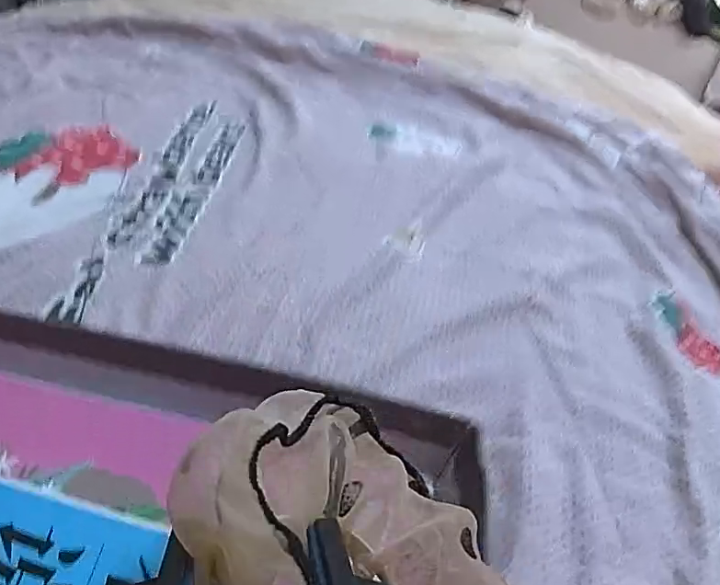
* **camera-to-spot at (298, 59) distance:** 0.564 m
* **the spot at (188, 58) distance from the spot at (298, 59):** 0.114 m
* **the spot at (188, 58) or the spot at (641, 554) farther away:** The spot at (188, 58)
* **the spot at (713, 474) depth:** 0.254 m
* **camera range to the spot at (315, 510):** 0.113 m
